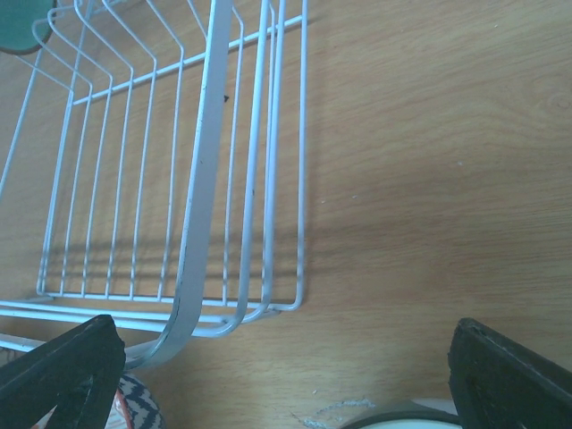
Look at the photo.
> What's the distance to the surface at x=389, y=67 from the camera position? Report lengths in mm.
215 millimeters
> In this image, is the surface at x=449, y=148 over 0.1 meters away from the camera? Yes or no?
Yes
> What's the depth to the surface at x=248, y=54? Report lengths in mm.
277 millimeters
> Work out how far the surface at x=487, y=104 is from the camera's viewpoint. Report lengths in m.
0.182 meters
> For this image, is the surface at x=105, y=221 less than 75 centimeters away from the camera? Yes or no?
Yes
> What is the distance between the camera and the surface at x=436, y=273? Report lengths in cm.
17.3 centimeters
